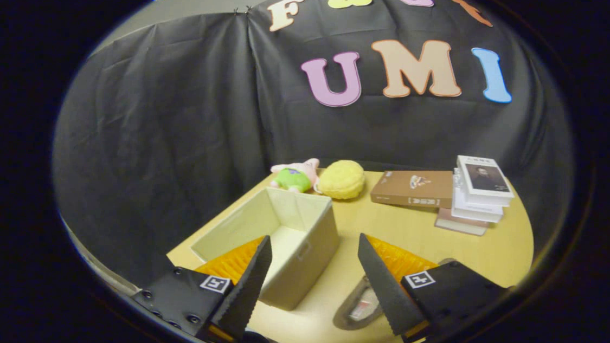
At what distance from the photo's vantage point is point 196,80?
0.739 metres

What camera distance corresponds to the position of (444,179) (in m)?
0.425

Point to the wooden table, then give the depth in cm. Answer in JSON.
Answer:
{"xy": [415, 227], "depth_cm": 38.2}

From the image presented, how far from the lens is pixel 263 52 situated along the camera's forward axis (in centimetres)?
86.4

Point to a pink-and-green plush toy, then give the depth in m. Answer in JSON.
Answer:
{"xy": [296, 176], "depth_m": 0.659}

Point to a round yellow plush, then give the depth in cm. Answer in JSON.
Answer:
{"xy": [342, 180], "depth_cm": 55.1}

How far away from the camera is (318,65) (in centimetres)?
75.8

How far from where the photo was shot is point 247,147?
1028mm

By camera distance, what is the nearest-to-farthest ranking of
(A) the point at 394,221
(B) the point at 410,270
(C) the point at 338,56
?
(B) the point at 410,270, (A) the point at 394,221, (C) the point at 338,56

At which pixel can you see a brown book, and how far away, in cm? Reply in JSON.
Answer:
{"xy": [412, 188], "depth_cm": 45.9}

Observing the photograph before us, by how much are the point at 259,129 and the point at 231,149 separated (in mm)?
224

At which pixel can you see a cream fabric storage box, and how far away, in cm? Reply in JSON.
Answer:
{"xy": [296, 214], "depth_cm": 44.1}

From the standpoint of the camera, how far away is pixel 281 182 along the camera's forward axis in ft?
2.221

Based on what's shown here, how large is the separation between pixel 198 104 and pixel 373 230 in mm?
1045

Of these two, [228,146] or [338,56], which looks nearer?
[338,56]

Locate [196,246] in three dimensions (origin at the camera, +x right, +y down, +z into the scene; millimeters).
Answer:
(-238, 186, 299)

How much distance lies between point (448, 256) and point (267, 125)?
1100 millimetres

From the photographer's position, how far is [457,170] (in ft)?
1.469

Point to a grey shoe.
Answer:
(358, 306)

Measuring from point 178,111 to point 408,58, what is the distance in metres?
1.150

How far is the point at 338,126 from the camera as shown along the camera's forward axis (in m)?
0.859

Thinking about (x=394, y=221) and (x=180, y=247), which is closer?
(x=394, y=221)

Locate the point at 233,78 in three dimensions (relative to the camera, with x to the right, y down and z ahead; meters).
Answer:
(-0.447, -0.643, 0.884)
